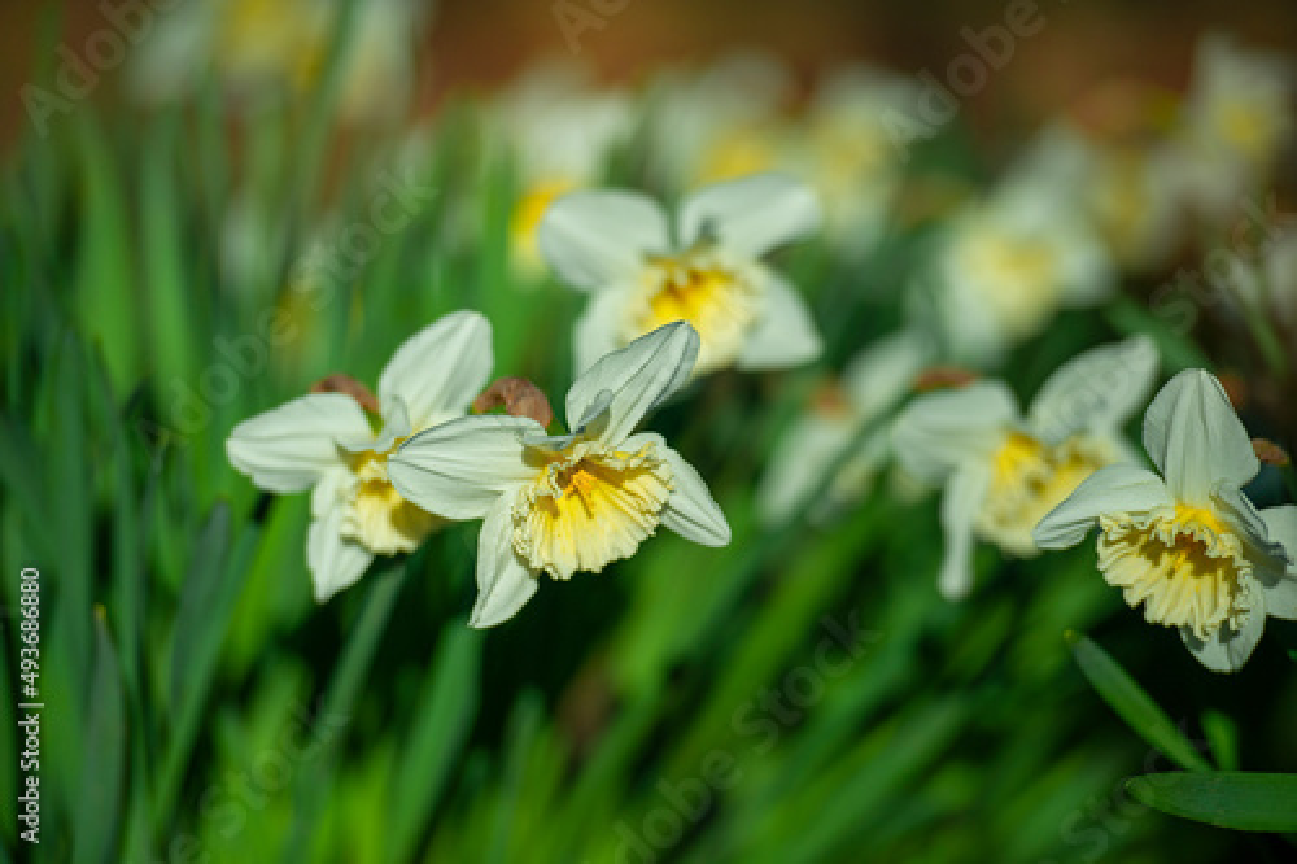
* **distance from camera to the flower center located at x=590, y=509:** 0.421 m
* **the white petal located at x=463, y=465 measured length:** 0.041 m
* **direct distance the flower center located at x=590, y=509–the green leaf located at x=346, y=696:** 0.089 m
* **the white petal located at x=463, y=465 aperture needed:** 0.025 m
* **length estimate for the flower center located at x=590, y=509:** 0.046 m
